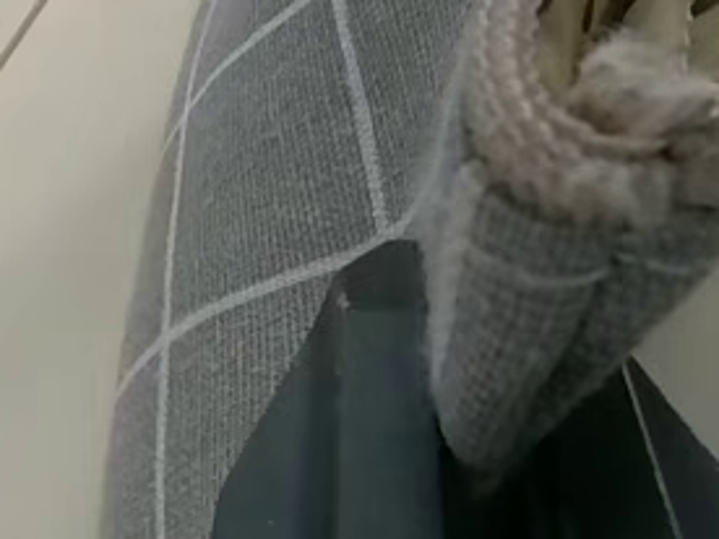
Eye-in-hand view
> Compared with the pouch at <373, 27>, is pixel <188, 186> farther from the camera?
Yes.
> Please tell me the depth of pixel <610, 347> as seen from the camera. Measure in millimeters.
~61 millimeters.
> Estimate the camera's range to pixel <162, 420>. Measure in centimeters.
~13.5 centimeters.
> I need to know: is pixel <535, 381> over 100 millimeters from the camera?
No.
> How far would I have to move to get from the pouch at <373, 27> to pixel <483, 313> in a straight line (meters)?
~0.083 meters.
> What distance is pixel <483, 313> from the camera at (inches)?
~2.3 inches.
